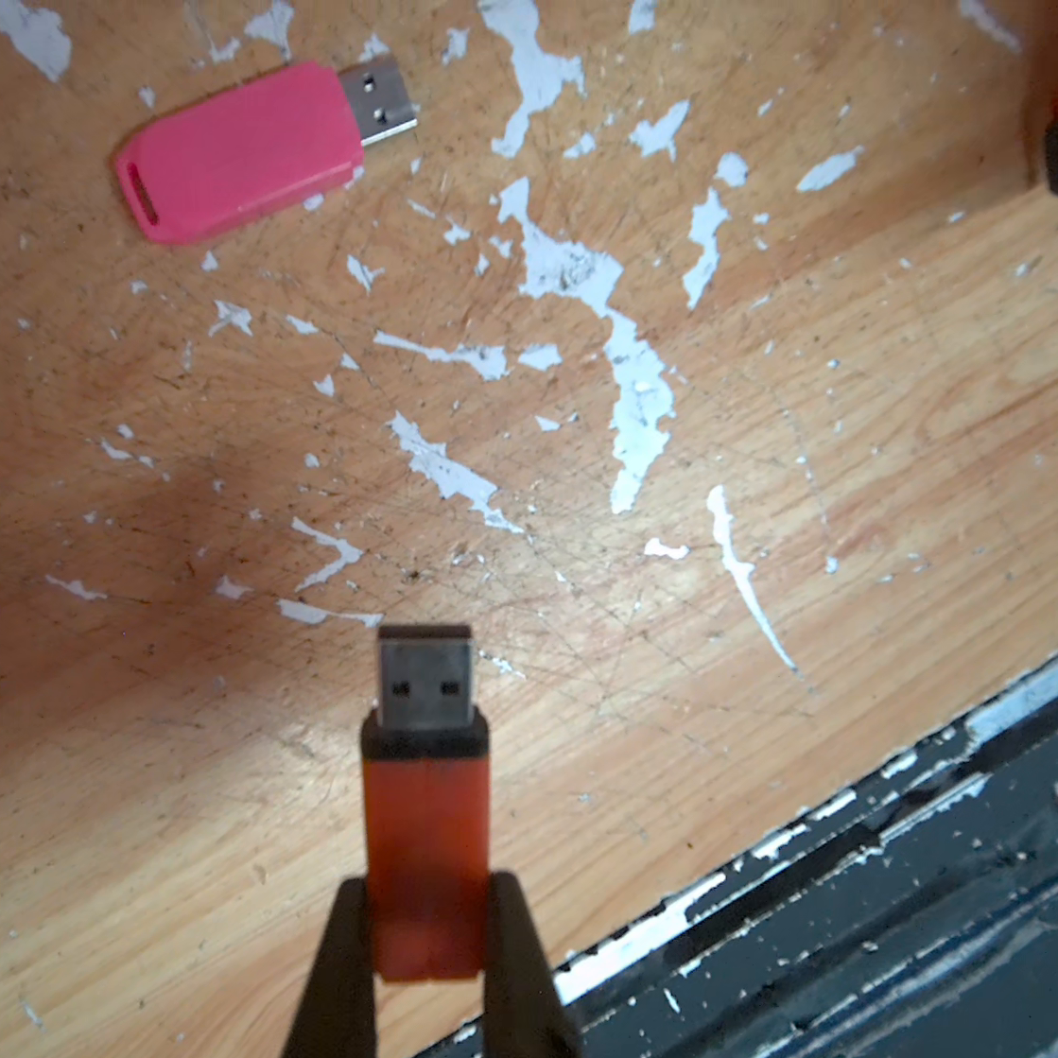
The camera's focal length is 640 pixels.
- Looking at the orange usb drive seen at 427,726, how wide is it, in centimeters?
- A gripper closing on the orange usb drive seen at 427,726 needs an opening of about 1.6 centimeters.
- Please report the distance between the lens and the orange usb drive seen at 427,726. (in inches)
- From where the picture was taken, the orange usb drive seen at 427,726 is about 3.3 inches away.
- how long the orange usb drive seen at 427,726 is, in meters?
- The real-world length of the orange usb drive seen at 427,726 comes to approximately 0.048 meters.
